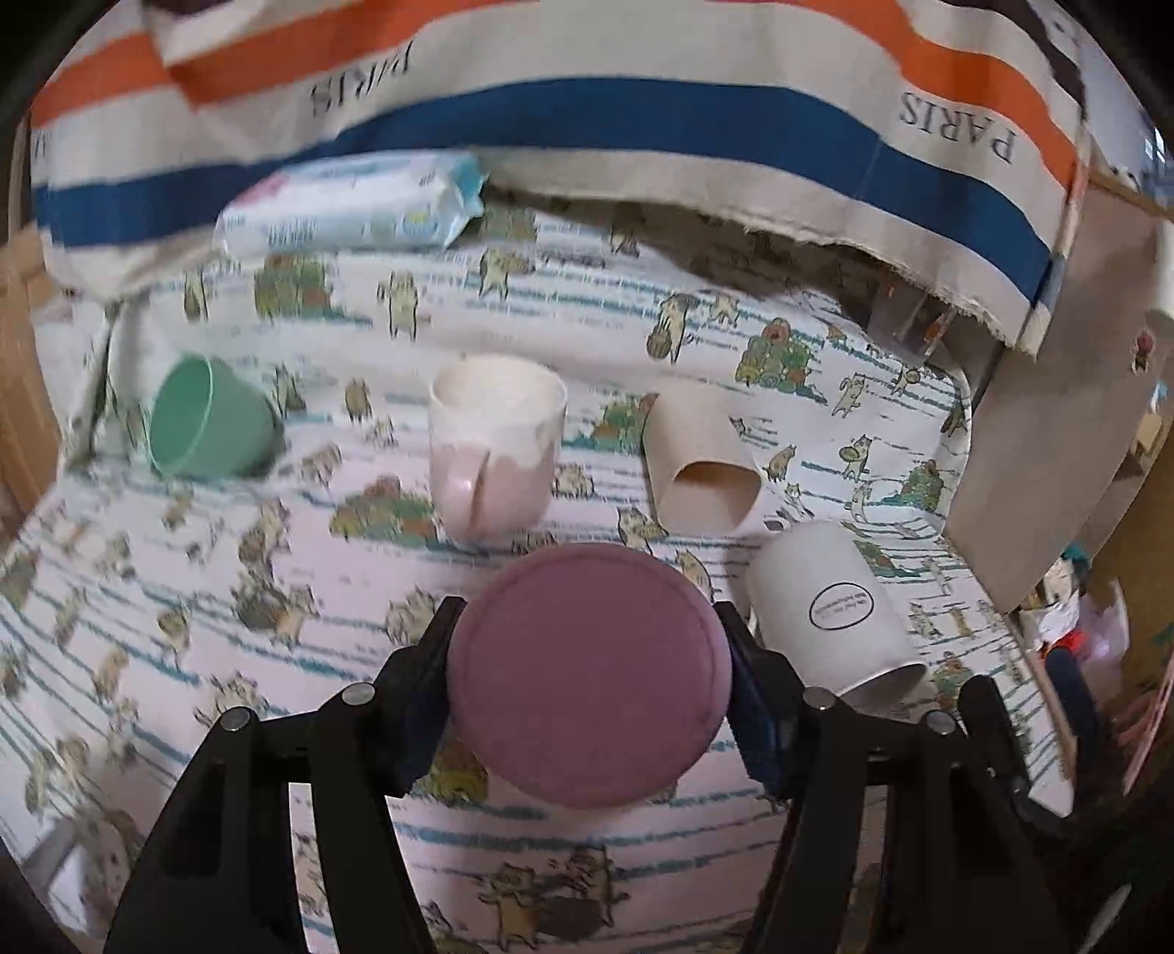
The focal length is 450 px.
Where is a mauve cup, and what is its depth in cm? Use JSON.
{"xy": [588, 676], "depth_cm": 8.8}
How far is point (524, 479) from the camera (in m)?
0.265
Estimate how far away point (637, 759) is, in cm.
7.9
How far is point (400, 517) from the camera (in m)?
0.291
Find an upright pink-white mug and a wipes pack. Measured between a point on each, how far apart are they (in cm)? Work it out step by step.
Upright pink-white mug: at (496, 448), depth: about 24.1 cm
Wipes pack: at (353, 202), depth: about 23.7 cm
Gap across the image: about 21.0 cm
Depth gap = 24.1 - 23.7 = 0.4 cm
Straight-line distance = sqrt(gap across the image^2 + depth gap^2) = sqrt(21.0^2 + 0.4^2) = 21.0 cm
